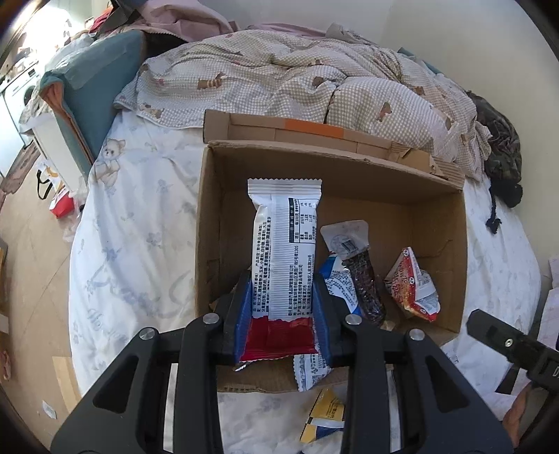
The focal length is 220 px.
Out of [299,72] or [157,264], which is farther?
[299,72]

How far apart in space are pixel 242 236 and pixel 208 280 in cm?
8.6

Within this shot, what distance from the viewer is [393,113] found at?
1.130ft

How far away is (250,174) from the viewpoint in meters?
0.190

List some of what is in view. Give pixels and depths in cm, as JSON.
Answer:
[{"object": "long white snack bar wrapper", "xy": [284, 244], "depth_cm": 11.2}, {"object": "cardboard box", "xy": [436, 223], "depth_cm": 23.1}]

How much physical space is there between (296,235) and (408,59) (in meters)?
0.711

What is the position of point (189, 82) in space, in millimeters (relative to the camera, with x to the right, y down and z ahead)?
(-218, -339, 402)

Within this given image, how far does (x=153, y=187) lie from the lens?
0.967 feet

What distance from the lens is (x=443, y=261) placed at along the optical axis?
0.215m

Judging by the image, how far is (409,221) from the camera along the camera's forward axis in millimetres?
280

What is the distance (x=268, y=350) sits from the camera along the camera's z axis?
0.100m

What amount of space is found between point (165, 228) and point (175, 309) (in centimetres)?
11.1

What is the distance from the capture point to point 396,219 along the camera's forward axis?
27.5 centimetres

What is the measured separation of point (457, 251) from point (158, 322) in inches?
14.37

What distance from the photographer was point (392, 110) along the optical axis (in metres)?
0.344

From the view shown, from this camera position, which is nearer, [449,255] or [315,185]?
[315,185]

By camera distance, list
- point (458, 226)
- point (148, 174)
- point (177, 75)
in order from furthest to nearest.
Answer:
point (177, 75)
point (148, 174)
point (458, 226)

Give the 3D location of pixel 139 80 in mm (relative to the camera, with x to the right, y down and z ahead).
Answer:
(-392, -396, 398)
